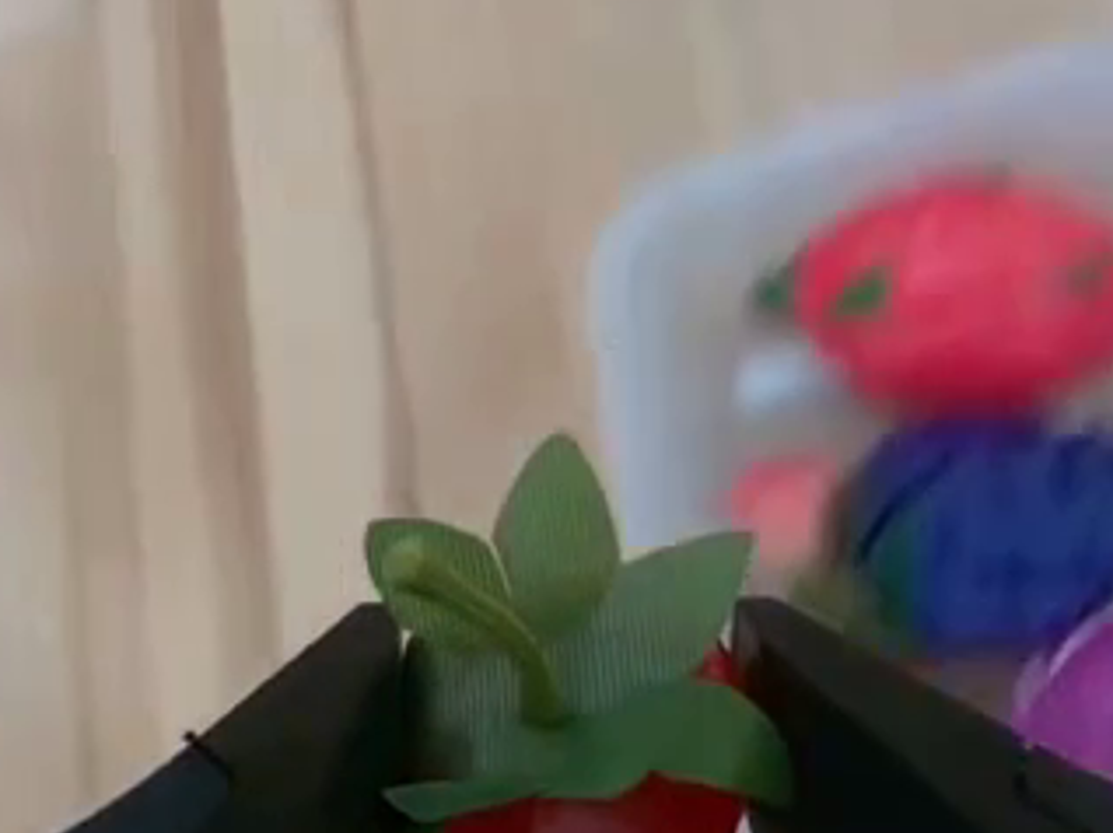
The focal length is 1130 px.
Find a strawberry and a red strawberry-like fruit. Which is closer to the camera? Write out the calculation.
Strawberry: pixel (603, 750), depth ≈ 8.6 cm
Red strawberry-like fruit: pixel (978, 288), depth ≈ 21.4 cm
Compare the depths: 8.6 < 21.4
Closer to the camera: strawberry
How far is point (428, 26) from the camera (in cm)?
32.6
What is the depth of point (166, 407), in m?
0.346
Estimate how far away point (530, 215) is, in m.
0.305
